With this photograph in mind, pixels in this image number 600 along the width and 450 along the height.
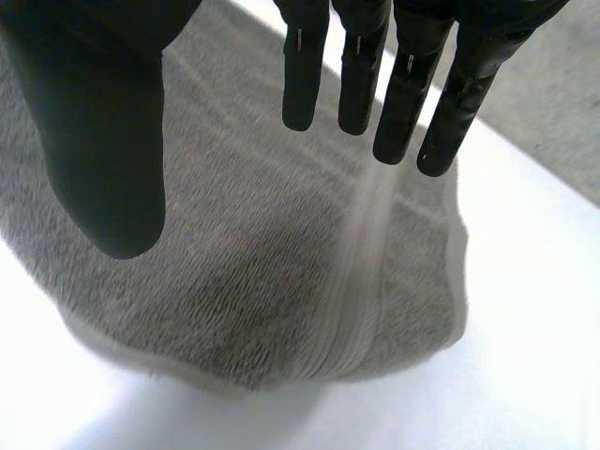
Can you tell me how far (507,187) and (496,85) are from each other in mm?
187

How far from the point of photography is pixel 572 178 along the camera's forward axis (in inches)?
22.11

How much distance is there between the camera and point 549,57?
0.52m

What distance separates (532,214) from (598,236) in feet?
0.38

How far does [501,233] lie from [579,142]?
0.828ft

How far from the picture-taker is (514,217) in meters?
0.46

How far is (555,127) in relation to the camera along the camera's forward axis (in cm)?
54.9

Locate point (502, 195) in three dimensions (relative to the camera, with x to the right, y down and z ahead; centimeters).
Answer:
(26.9, -3.4, 47.8)

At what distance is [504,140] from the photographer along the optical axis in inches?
23.10

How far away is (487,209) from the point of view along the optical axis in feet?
1.46

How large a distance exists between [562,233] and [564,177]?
146 mm

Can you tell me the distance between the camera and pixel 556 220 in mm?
488

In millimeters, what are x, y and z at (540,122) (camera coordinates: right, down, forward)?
(372, -152, 558)

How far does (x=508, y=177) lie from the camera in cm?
51.2

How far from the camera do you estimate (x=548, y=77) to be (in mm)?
531

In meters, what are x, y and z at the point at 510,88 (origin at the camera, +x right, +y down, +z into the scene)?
(0.330, -0.206, 0.564)
